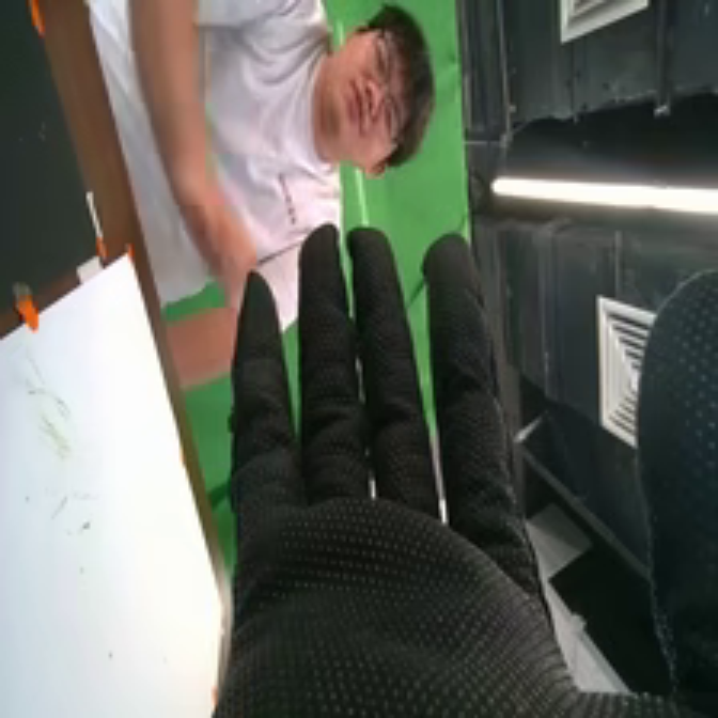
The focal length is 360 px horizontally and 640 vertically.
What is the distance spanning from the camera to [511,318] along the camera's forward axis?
2.872m

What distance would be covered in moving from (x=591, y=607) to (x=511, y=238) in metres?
1.759

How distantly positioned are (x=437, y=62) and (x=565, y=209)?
1.258 m

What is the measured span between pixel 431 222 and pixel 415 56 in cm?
96.8

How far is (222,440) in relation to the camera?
1.531m

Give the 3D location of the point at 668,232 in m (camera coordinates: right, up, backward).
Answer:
(1.471, 0.336, -1.727)

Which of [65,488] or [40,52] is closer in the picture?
[65,488]

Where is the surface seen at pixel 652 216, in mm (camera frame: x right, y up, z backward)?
(1437, 392, -1780)

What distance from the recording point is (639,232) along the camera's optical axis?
1.850 m

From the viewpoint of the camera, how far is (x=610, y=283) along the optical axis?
2028 mm

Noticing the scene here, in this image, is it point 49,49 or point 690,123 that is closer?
point 49,49

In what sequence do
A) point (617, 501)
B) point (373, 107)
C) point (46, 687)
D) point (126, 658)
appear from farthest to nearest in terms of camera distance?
1. point (617, 501)
2. point (373, 107)
3. point (126, 658)
4. point (46, 687)

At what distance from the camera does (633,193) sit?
1.710 meters

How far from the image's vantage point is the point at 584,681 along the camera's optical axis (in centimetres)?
266.6

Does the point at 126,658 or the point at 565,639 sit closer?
the point at 126,658

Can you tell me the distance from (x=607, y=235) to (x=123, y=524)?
7.758 feet

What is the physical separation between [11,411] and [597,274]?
2.472 metres

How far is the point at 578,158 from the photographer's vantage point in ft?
7.194

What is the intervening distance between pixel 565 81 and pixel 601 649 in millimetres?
2242

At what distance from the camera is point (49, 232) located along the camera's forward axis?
0.266m

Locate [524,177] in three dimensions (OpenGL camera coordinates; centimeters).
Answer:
(108.6, 67.7, -242.7)

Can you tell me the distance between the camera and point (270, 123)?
720mm

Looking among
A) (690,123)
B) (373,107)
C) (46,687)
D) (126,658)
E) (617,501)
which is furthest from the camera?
(617,501)
